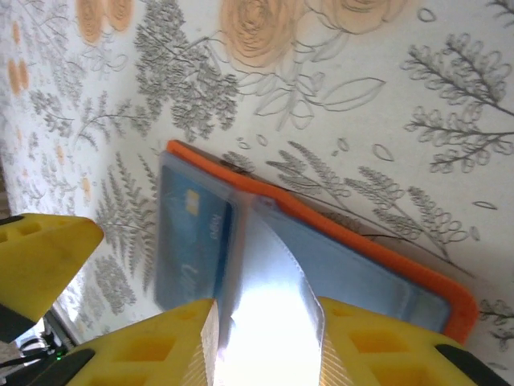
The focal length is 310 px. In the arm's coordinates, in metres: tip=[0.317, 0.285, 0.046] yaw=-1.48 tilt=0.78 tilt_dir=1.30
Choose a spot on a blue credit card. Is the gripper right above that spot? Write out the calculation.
Blue credit card: at (195, 224)
Spot straight below the gripper: (309, 282)
Error right in the image ≈ -0.060 m
Error up in the image ≈ 0.011 m
Image right, in the arm's axes = (cos(yaw), sin(yaw)) = (cos(-1.48), sin(-1.48)) = (0.091, -0.996)
Image up, in the arm's axes = (-sin(yaw), cos(yaw)) = (0.996, 0.091)
Move = error right · image right + error up · image up = -0.060 · (0.091, -0.996) + 0.011 · (0.996, 0.091) = (0.005, 0.061) m
Goal = tip + move = (0.317, 0.285) + (0.005, 0.061) = (0.322, 0.346) m
Distance to move = √(0.005² + 0.061²) = 0.061 m
Lined up (within 0.02 m)? 0.061 ≥ 0.02, so no
